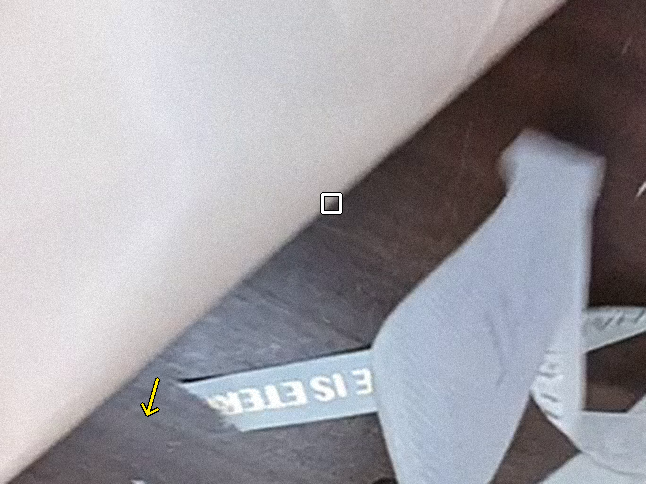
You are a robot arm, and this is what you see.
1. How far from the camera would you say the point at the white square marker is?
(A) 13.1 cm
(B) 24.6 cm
(B) 24.6 cm
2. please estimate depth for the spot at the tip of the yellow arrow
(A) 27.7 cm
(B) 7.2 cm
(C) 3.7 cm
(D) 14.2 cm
(A) 27.7 cm
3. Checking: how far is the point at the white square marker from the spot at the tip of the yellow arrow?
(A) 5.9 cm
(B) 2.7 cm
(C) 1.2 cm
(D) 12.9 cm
(D) 12.9 cm
